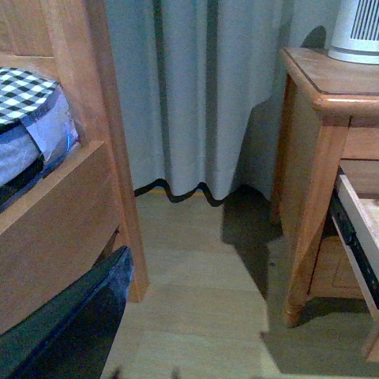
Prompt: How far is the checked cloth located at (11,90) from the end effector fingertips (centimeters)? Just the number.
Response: 42.2

